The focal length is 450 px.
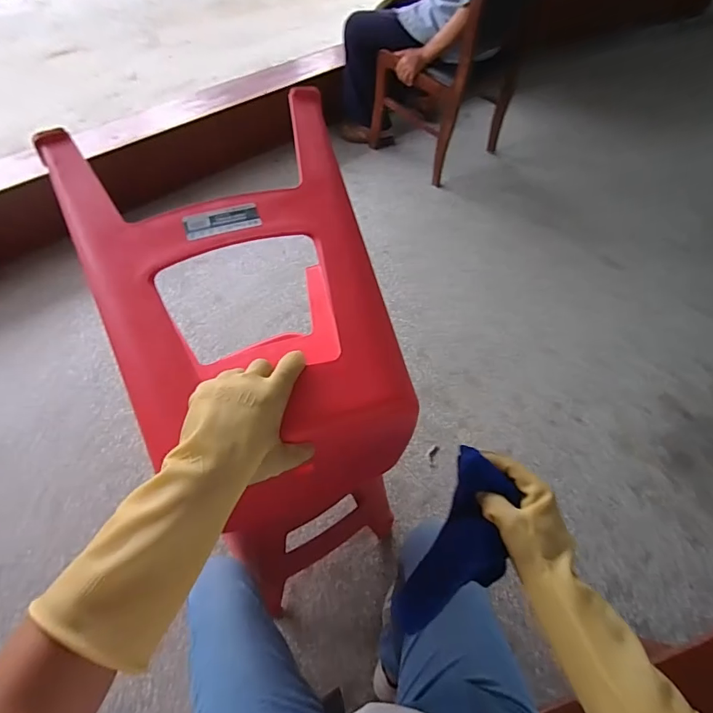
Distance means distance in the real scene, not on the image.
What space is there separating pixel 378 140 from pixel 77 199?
6.511ft

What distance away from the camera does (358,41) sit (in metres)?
1.957

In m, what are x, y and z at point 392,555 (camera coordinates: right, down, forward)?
(0.094, 0.518, 1.171)

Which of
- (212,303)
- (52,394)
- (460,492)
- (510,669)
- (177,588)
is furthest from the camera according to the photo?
(212,303)

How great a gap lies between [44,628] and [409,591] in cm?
38.9

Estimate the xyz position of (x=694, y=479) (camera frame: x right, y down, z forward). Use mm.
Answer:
(1083, 393, 1441)

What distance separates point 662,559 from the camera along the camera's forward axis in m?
1.192

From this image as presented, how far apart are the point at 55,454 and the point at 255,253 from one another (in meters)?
0.980

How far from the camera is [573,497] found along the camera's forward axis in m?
1.233

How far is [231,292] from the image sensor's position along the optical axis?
168.0 cm

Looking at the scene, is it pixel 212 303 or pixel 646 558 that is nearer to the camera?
pixel 646 558

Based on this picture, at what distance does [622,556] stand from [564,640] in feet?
3.244

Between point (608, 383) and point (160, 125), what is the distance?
2.011m

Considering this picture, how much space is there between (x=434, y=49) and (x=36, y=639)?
6.993 ft

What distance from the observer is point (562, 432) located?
1.369m

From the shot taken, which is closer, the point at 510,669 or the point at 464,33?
the point at 510,669

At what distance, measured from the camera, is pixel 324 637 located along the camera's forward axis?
1072 mm

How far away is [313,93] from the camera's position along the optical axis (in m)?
0.649

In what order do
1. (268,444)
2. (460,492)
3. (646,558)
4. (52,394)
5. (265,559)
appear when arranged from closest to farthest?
(268,444)
(460,492)
(265,559)
(646,558)
(52,394)

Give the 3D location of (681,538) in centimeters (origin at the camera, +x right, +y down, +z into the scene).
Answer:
(89.3, 49.9, 123.6)

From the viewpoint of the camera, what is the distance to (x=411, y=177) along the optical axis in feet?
7.100

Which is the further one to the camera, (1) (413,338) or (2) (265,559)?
(1) (413,338)

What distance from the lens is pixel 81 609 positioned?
287 millimetres
